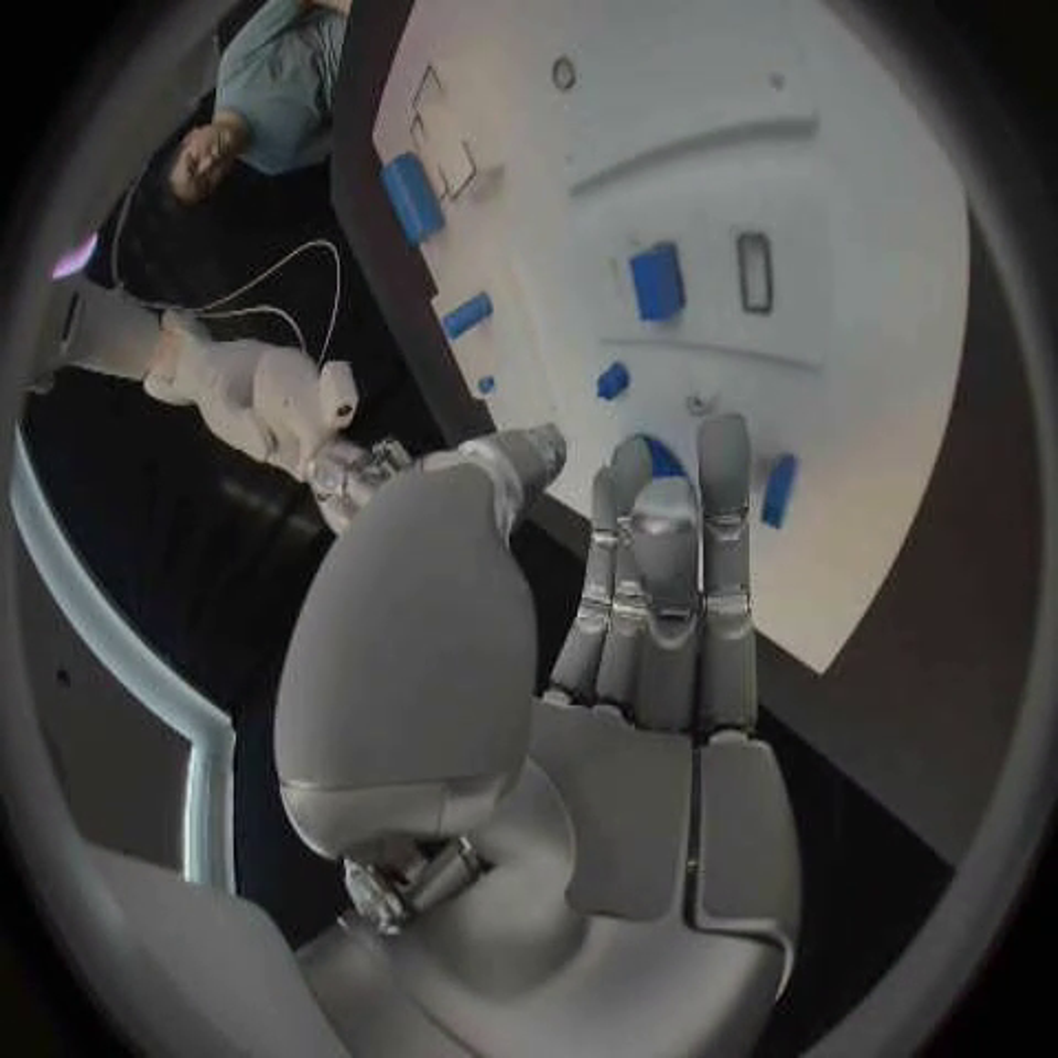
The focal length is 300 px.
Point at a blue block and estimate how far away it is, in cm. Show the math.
Pixel: (655, 274)
Opposite edges: (652, 249), (664, 321)
Size in pixels = sqrt((664 - 652)^2 + (321 - 249)^2) = 73 px
Actual size ≈ 2.3 cm
Depth = focal length * actual size / size in pixels = 300 * 2.3 / 73 = 9.5 cm
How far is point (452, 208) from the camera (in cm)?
17.4
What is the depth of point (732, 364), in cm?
10.6
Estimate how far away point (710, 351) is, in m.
0.111
